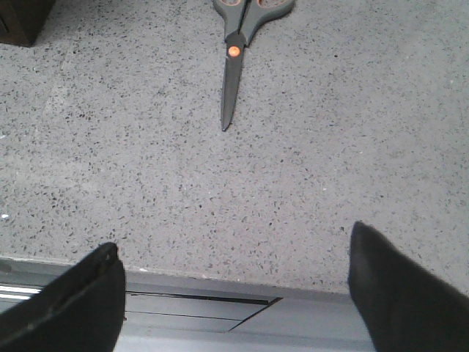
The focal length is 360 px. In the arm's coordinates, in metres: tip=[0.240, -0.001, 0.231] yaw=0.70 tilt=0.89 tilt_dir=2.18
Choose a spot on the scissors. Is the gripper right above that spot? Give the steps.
Scissors: pixel (245, 16)
Going straight down, the gripper lands at: (220, 320)
Gap right in the image: about 0.021 m
Gap up in the image: about 0.267 m
Image right, in the arm's axes = (cos(yaw), sin(yaw)) = (cos(0.70), sin(0.70)) = (0.765, 0.644)
Image up, in the arm's axes = (-sin(yaw), cos(yaw)) = (-0.644, 0.765)
Move = gap right * image right + gap up * image up = 0.021 * (0.765, 0.644) + 0.267 * (-0.644, 0.765) = (-0.156, 0.218) m
Goal = tip + move = (0.240, -0.001) + (-0.156, 0.218) = (0.084, 0.217) m
Distance to move = sqrt((-0.156)^2 + 0.218^2) = 0.268 m
Lined up (within 0.02 m)? 0.268 >= 0.02, so no
